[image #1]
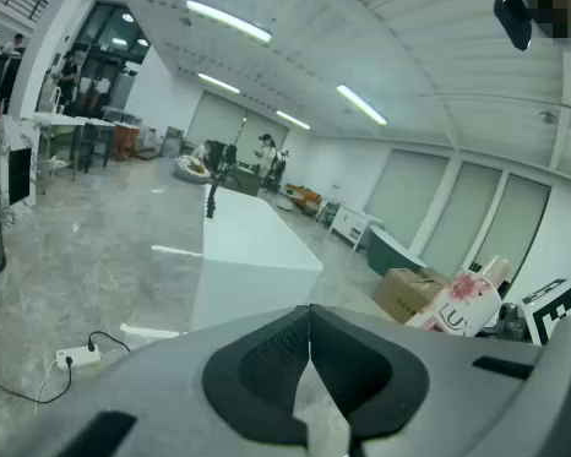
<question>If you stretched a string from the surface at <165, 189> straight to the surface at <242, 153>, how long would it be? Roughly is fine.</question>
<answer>4.0 metres</answer>
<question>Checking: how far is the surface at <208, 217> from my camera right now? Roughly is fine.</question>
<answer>1.2 metres</answer>
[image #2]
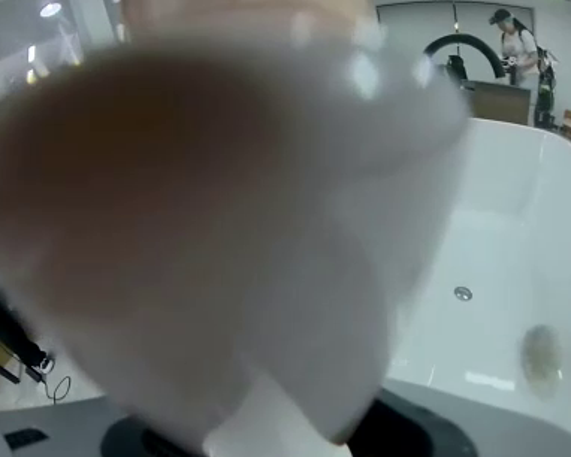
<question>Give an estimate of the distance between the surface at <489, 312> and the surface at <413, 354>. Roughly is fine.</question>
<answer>0.3 metres</answer>
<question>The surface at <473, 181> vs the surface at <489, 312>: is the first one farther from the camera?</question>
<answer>Yes</answer>
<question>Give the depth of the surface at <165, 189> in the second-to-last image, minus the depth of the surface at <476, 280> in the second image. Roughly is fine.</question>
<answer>2.2 metres</answer>
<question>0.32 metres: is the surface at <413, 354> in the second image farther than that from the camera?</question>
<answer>Yes</answer>
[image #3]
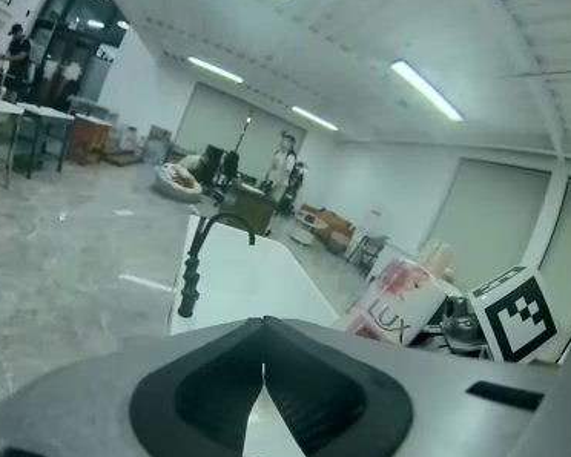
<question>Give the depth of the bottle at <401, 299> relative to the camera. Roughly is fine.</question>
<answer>0.2 metres</answer>
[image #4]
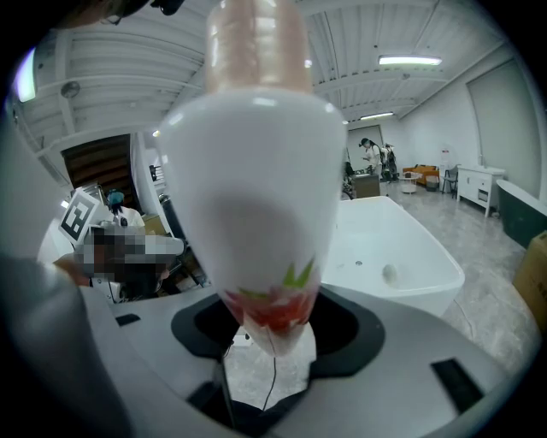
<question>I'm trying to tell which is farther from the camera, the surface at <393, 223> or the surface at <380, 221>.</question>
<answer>The surface at <380, 221></answer>
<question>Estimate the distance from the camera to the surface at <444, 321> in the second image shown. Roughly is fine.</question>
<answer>0.6 metres</answer>
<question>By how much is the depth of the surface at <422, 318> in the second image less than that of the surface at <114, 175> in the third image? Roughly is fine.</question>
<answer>2.5 metres</answer>
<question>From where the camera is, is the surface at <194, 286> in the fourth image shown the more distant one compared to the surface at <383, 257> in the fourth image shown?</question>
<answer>Yes</answer>
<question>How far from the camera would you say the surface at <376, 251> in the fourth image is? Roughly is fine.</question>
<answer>1.1 metres</answer>
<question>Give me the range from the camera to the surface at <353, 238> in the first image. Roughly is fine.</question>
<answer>3.9 metres</answer>
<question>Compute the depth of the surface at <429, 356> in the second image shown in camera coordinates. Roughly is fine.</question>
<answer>0.5 metres</answer>
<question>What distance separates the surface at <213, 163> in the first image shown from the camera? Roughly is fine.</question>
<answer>5.2 metres</answer>
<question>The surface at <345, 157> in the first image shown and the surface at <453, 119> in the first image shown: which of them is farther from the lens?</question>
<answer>The surface at <345, 157> in the first image shown</answer>
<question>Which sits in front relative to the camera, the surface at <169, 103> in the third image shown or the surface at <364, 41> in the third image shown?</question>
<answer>The surface at <364, 41> in the third image shown</answer>
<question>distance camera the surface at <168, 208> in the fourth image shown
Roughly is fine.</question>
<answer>2.0 metres</answer>
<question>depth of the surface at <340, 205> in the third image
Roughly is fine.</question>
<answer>5.9 metres</answer>
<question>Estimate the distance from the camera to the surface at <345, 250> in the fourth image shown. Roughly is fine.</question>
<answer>1.4 metres</answer>
